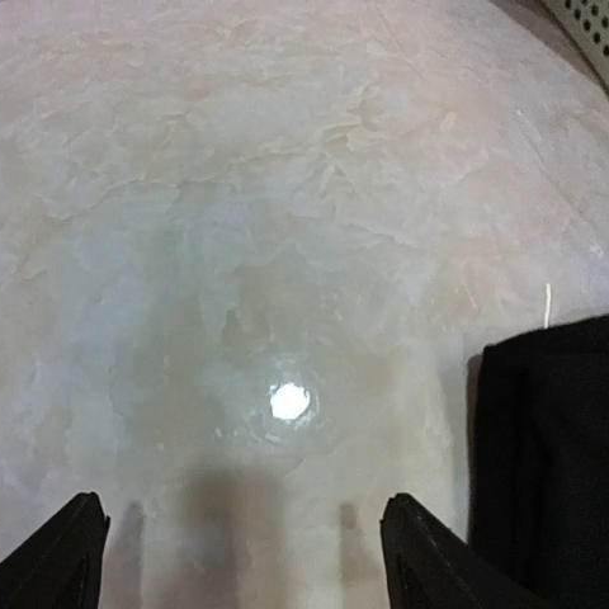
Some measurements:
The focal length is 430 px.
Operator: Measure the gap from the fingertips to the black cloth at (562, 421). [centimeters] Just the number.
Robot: 12.8
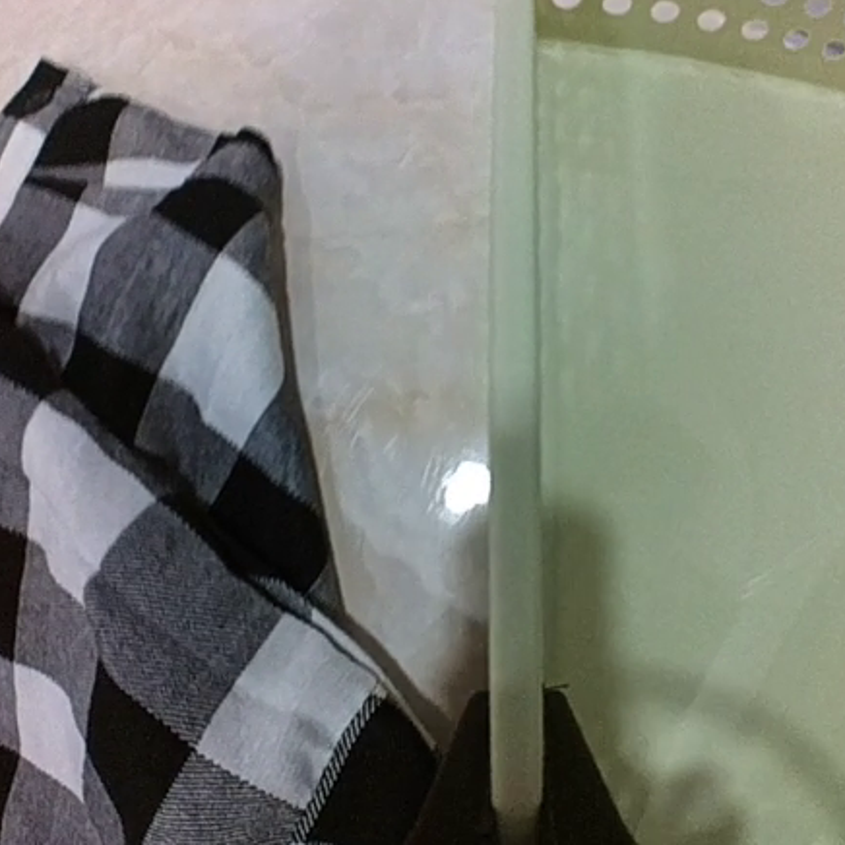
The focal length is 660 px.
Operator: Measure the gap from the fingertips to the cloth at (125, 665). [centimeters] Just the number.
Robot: 8.7
